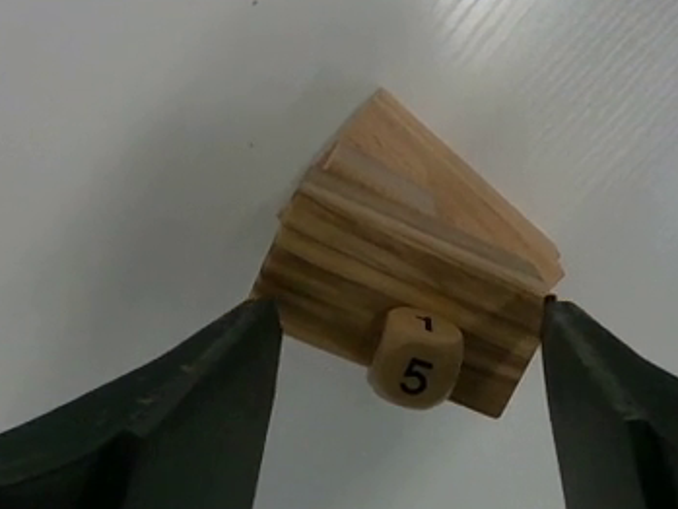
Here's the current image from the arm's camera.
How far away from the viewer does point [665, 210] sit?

Approximately 0.233 m

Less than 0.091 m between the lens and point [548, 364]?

No

